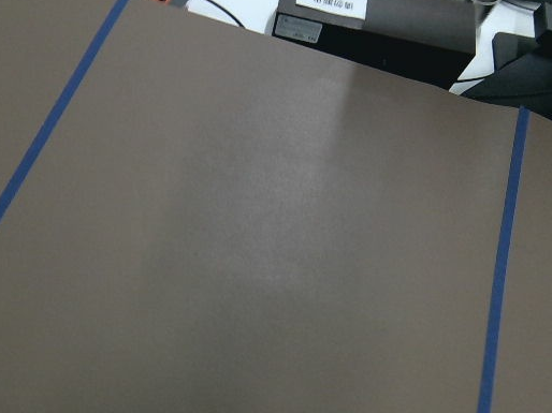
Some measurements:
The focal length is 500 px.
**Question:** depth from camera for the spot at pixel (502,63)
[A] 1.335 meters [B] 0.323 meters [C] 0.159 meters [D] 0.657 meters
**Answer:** [D] 0.657 meters

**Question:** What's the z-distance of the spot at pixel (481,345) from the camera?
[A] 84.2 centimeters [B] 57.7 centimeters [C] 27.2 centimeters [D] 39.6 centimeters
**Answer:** [D] 39.6 centimeters

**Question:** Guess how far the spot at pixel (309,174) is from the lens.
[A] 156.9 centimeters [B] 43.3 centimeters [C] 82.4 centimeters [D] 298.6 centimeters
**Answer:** [B] 43.3 centimeters

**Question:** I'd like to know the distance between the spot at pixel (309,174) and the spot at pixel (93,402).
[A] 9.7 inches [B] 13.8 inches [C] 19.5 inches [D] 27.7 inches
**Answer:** [A] 9.7 inches

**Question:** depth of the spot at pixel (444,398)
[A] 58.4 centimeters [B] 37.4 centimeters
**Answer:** [B] 37.4 centimeters

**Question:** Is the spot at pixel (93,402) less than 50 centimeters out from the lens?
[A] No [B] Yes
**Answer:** [B] Yes

